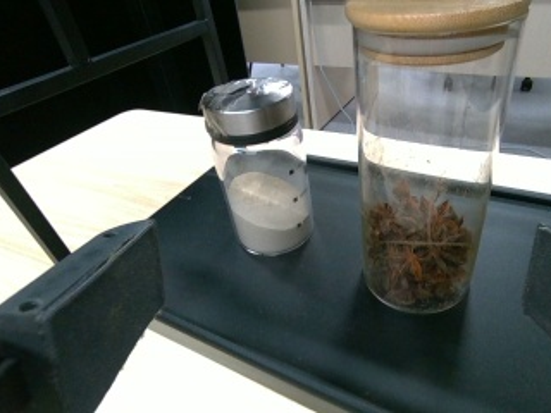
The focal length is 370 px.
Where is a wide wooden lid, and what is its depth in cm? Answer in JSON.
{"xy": [408, 18], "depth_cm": 12.2}
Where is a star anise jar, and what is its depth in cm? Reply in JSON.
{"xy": [434, 45], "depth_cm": 12.5}
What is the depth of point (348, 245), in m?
0.264
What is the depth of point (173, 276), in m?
0.259
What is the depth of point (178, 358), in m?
0.217
